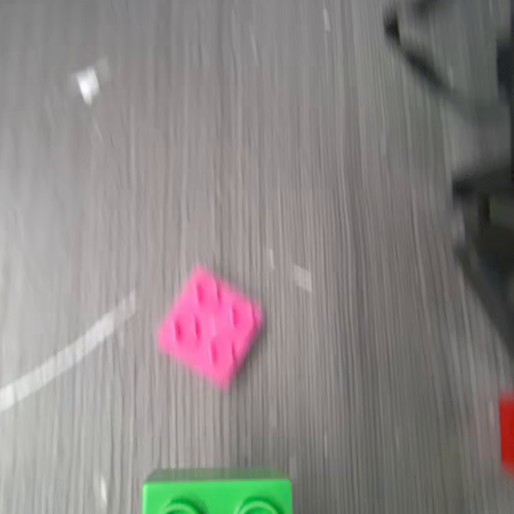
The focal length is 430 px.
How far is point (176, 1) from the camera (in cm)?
21.1
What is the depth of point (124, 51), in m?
0.20
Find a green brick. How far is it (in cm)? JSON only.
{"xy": [216, 503], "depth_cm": 8.8}
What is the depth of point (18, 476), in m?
0.17
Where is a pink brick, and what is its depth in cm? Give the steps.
Position in the image: (210, 327)
Edge pixels: (172, 303), (250, 350)
Apparent size = sqrt((250 - 172)^2 + (350 - 303)^2) = 91 px
Physical size: about 3.4 cm
Depth = focal length * physical size / apparent size = 430 * 3.4 / 91 = 16.1 cm
